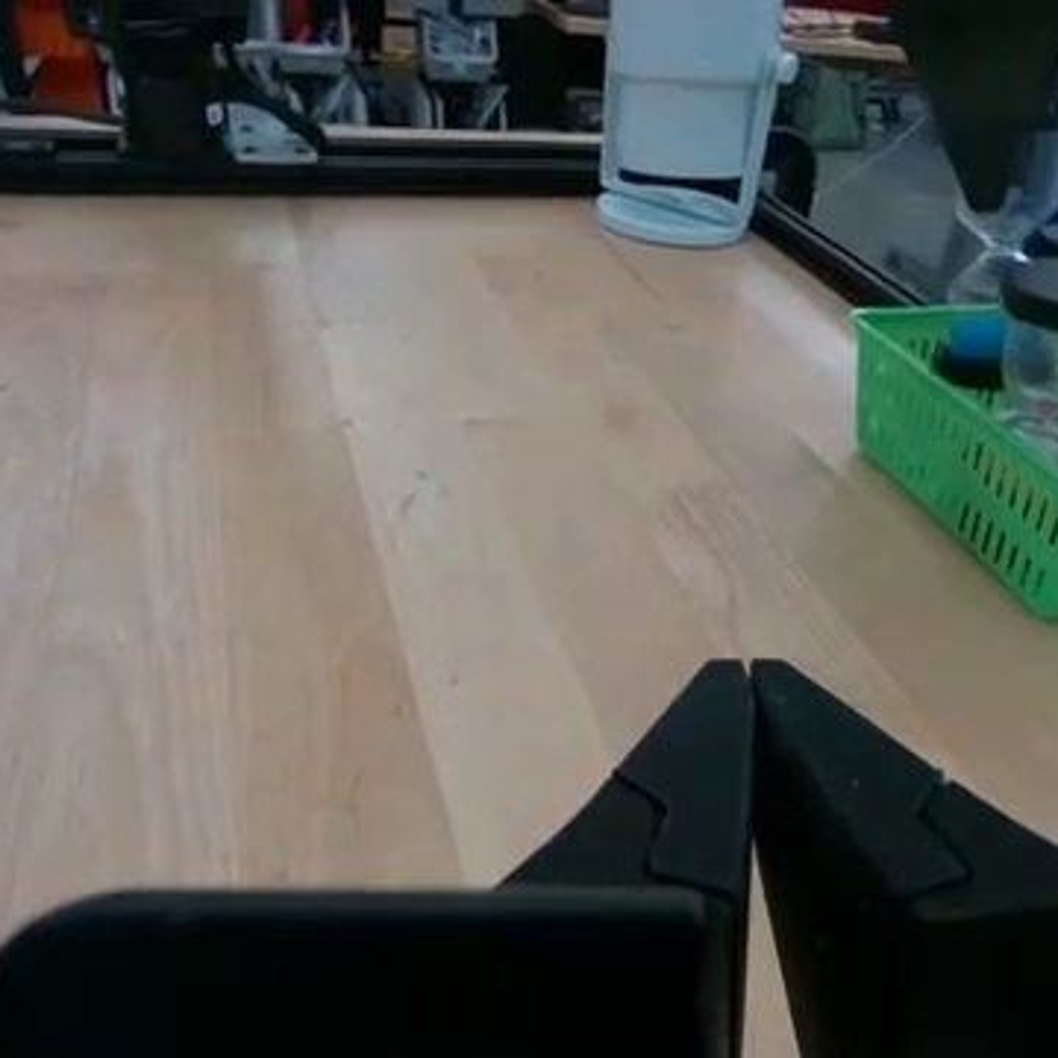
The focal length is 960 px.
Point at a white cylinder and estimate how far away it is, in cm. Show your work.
Pixel: (692, 119)
Endpoints: (605, 117), (769, 126)
Span in pixels = √((769 − 605)² + (126 − 117)²) = 164 px
Actual span ≈ 10.4 cm
Depth = focal length × actual span ÷ span in pixels = 960 × 10.4 ÷ 164 = 60.9 cm
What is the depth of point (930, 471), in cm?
36.5
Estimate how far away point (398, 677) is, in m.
0.272
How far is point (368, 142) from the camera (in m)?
0.654
